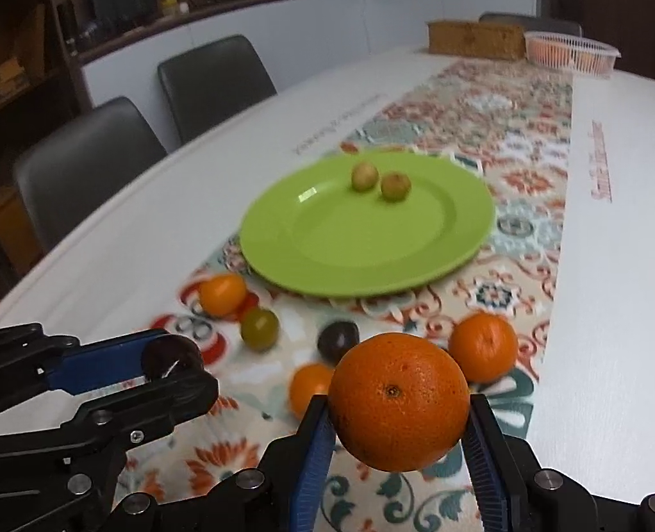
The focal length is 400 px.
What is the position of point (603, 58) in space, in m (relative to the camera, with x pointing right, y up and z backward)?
(0.635, 0.534, -0.692)

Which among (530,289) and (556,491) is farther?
(530,289)

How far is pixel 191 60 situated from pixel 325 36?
791mm

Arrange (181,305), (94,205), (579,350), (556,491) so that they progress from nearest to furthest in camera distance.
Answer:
(556,491) < (579,350) < (181,305) < (94,205)

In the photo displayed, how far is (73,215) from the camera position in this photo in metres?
0.776

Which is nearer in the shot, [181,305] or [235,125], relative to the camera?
[181,305]

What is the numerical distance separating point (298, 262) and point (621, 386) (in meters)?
0.243

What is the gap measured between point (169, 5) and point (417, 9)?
1.175 meters

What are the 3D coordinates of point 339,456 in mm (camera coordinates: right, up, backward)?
(4, -99, -192)

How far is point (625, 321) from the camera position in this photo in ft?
0.700

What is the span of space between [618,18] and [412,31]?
3.888 feet

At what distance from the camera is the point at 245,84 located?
1.164 metres

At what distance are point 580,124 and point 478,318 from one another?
47.6 centimetres

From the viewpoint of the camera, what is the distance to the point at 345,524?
6.35 inches

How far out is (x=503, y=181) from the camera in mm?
371

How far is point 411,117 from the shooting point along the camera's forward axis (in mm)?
552

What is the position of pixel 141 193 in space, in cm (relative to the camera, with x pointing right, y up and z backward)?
(-27.5, 10.8, -52.7)

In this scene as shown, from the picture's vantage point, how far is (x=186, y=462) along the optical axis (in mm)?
203

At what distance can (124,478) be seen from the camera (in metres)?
0.199

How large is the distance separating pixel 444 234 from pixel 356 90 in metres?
0.520

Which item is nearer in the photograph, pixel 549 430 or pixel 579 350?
pixel 549 430

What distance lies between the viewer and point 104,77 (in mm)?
868

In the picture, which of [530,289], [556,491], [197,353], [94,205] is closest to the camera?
[556,491]
